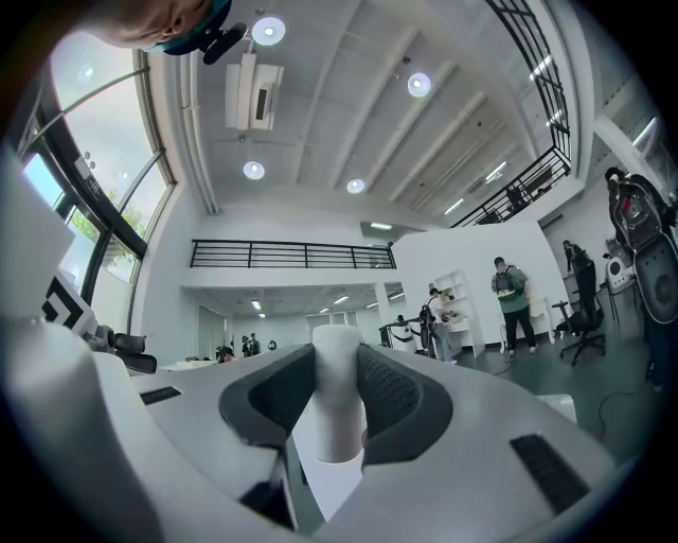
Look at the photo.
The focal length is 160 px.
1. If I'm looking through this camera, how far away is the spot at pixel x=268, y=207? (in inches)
177.6 inches
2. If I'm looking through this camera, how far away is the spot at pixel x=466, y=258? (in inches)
118.4 inches
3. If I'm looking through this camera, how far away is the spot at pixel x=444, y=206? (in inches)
261.8 inches
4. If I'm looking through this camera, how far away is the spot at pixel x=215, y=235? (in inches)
145.7 inches
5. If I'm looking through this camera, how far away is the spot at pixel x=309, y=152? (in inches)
167.0 inches
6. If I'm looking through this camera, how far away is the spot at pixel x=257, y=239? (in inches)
161.3 inches
